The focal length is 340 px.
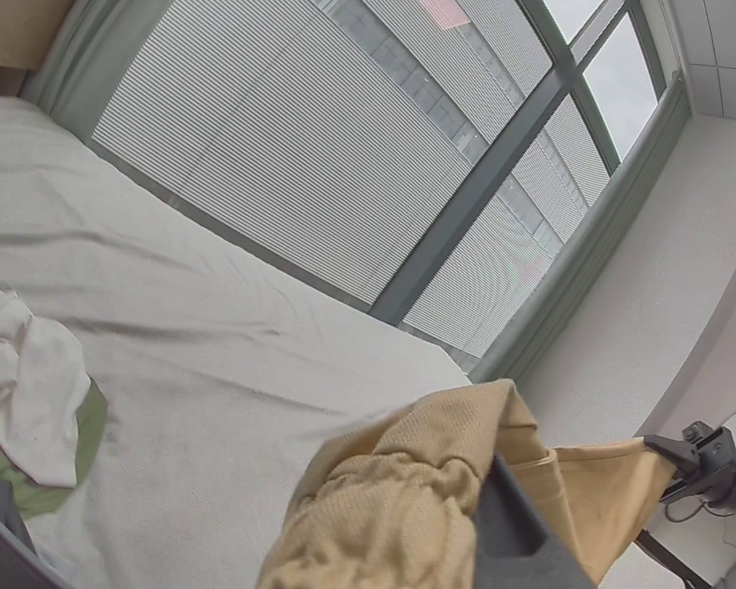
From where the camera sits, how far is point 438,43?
1.133m

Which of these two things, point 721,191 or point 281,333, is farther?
point 721,191

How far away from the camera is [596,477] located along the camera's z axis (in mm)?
236

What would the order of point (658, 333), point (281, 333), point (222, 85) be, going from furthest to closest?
point (658, 333), point (222, 85), point (281, 333)

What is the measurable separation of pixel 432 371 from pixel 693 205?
196.2cm

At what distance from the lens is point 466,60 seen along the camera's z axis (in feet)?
3.940

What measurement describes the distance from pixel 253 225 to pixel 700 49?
268.5 centimetres

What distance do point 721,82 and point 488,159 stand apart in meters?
1.802

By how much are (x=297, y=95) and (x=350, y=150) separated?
0.938ft

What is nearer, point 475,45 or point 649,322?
point 475,45

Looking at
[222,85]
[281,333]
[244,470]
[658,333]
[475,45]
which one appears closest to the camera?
[244,470]

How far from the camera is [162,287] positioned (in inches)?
24.46

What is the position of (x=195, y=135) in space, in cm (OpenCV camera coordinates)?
(-59.5, -50.2, 101.2)

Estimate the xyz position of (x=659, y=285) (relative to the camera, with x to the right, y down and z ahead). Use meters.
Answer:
(1.688, -0.005, 1.514)

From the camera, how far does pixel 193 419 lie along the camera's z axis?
43.2cm

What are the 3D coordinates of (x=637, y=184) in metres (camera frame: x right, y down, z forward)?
(1.688, -0.672, 1.621)

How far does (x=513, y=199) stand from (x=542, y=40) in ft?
2.772

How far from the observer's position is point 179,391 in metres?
0.455

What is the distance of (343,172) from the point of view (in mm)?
1269

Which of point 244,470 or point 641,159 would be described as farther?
point 641,159

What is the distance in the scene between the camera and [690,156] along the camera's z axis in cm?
150.4

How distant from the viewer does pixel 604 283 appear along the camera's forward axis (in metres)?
1.789

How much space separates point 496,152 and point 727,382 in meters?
2.207
